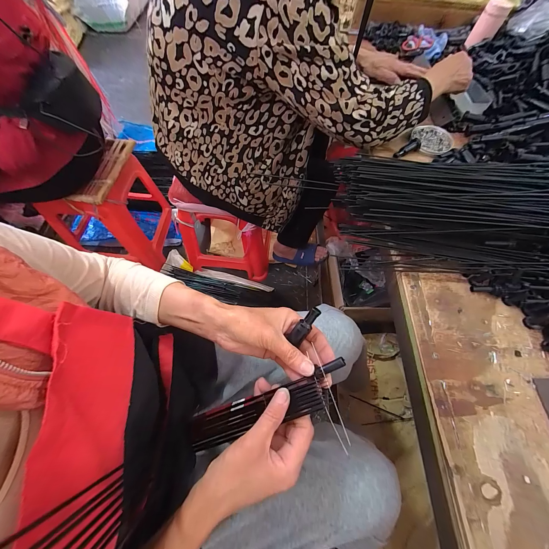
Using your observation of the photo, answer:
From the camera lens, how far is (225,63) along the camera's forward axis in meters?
0.453

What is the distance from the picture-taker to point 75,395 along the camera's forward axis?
7.34 inches

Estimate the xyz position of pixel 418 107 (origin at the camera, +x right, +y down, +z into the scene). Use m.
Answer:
(0.286, -0.332, 0.479)

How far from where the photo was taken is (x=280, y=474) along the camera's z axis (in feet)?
0.746

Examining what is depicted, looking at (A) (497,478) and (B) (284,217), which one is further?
(B) (284,217)

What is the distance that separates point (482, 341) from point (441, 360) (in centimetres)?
7.4

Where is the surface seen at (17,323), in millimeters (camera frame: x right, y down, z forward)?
(-180, 34, 169)

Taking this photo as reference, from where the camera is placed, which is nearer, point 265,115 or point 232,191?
point 265,115

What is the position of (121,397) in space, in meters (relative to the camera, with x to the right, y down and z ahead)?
(-0.144, 0.116, 0.228)

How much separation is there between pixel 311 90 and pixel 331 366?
472 mm

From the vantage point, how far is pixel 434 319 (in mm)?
362

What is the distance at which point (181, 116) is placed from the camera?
558 mm

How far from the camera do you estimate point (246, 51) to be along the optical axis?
1.384ft

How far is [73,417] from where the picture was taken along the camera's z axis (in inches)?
7.10

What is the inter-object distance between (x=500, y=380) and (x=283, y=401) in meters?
0.302

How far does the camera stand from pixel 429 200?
528mm

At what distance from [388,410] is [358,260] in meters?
0.595

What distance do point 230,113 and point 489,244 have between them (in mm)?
568

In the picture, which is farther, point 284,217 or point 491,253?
point 284,217

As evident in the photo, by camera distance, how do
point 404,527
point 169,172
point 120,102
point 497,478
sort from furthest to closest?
point 120,102
point 169,172
point 404,527
point 497,478

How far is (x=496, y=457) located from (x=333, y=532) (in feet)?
0.702

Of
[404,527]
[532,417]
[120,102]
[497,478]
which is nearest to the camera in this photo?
[497,478]

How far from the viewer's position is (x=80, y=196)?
764 millimetres
